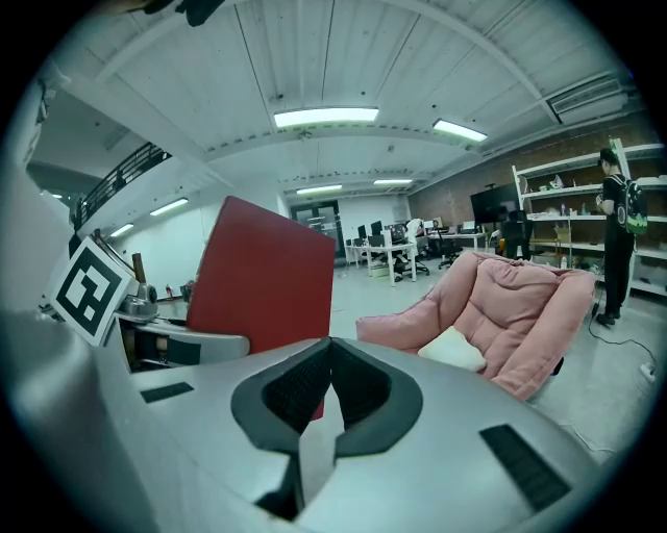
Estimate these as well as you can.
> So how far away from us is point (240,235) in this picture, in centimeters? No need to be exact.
15
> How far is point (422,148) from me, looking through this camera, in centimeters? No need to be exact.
272
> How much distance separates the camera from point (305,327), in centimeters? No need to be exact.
19
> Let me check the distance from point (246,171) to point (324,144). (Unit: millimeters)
1755
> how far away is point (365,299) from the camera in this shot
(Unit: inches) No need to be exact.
96
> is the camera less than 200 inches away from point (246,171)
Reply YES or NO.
YES
